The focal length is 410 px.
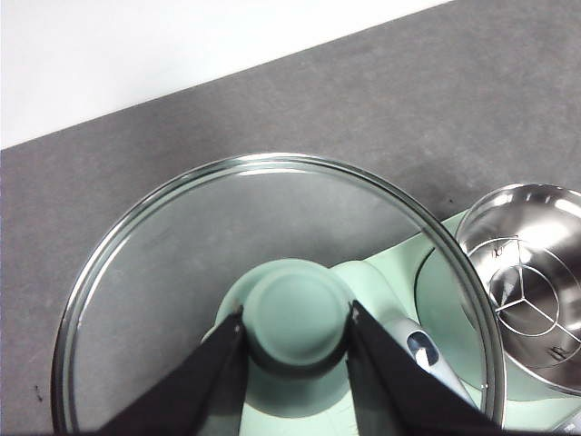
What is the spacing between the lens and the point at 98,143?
0.492m

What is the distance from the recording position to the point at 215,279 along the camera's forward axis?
16.89 inches

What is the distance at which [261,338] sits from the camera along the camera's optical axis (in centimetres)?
10.5

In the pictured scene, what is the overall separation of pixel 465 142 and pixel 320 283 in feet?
1.535

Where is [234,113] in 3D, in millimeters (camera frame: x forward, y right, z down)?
(523, -80, -132)

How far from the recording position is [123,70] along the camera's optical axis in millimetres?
467

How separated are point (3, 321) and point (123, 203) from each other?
16.0 centimetres

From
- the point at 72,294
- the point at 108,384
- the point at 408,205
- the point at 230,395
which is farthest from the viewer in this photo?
the point at 108,384

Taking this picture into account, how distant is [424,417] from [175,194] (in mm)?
129

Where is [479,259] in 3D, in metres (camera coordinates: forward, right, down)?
(0.360, 0.158, 0.036)

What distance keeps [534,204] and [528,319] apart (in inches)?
3.93

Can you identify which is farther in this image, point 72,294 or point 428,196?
point 428,196

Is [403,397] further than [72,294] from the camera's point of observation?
No

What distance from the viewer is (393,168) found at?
0.497 metres

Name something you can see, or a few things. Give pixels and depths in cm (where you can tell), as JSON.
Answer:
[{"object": "glass lid", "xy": [273, 273]}, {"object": "small steamer", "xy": [531, 282], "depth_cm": 37.0}]

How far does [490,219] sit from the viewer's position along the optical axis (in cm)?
33.7

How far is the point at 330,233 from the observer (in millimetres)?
444

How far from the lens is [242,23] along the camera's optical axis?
49.2cm
